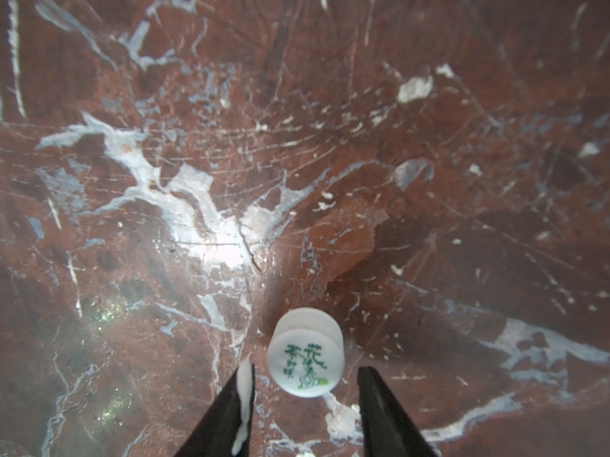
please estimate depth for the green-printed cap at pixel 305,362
93 mm.

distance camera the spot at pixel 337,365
93 mm.

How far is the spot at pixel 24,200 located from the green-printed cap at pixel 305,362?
123 mm.

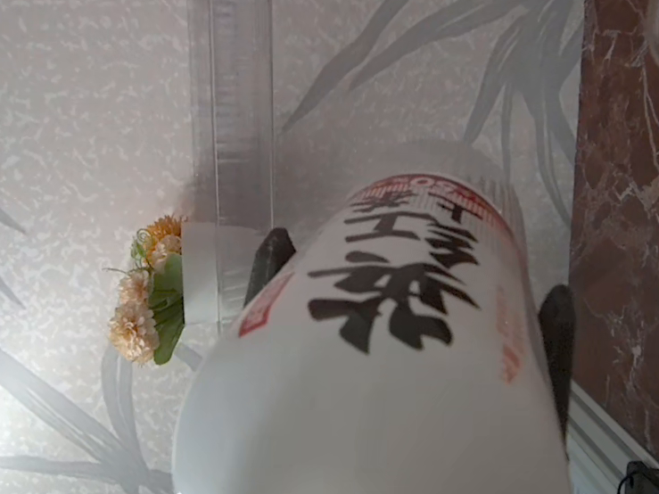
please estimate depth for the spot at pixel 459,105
672 mm.

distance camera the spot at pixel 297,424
90 mm.

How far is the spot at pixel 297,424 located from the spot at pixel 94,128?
621 mm.

